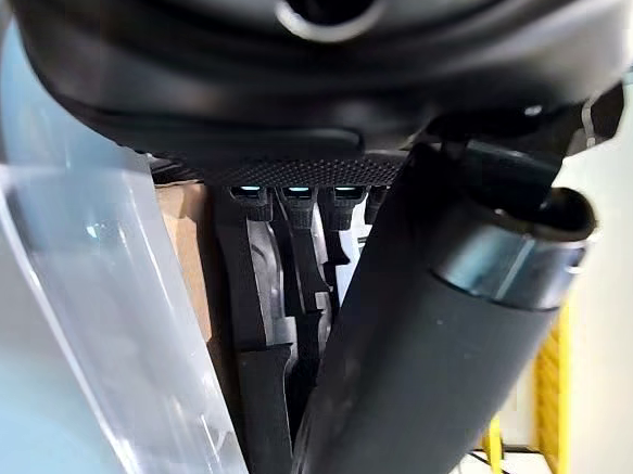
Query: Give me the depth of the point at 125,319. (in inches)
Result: Approximately 5.5 inches.
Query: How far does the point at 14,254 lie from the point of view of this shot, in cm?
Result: About 13.7 centimetres.
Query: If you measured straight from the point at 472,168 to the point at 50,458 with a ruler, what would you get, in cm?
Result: Just about 21.9 centimetres.
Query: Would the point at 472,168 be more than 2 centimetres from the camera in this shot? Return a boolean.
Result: true
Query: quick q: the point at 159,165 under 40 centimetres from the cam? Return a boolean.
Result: true
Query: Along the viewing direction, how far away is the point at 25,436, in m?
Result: Depth: 0.154 metres.
